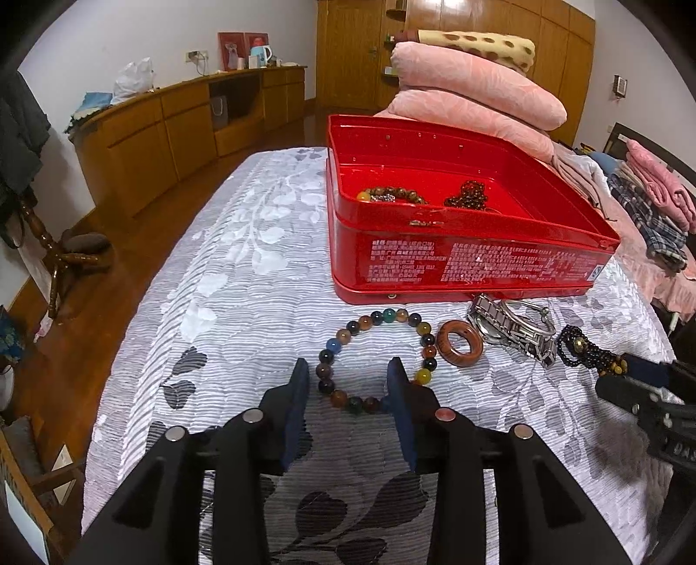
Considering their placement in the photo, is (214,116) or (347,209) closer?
(347,209)

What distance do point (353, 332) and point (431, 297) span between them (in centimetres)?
5.5

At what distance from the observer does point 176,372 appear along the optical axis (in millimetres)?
122

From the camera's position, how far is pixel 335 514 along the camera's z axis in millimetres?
85

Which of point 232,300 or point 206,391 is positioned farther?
point 232,300

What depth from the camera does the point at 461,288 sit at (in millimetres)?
157

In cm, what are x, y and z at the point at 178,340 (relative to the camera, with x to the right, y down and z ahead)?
(-10.1, 2.6, 13.5)

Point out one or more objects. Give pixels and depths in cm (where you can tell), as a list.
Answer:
- white leaf-patterned bedspread [226, 270]: 17.5 cm
- wooden ring [444, 346]
- silver watch [513, 330]: 14.3 cm
- open red tin [457, 261]: 14.0 cm
- wooden floor [87, 278]

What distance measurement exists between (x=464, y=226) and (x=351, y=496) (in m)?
0.137

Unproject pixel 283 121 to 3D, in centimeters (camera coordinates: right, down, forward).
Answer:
(-58.9, -160.1, 202.6)

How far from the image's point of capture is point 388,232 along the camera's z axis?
12.3cm

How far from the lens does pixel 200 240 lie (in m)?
0.197

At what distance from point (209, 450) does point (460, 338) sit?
14.1 cm

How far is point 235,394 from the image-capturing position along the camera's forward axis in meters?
0.119

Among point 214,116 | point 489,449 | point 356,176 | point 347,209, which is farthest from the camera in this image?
point 214,116

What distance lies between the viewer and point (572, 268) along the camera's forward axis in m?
0.152

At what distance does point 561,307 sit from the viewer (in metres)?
0.171

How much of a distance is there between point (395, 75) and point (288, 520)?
381.1cm
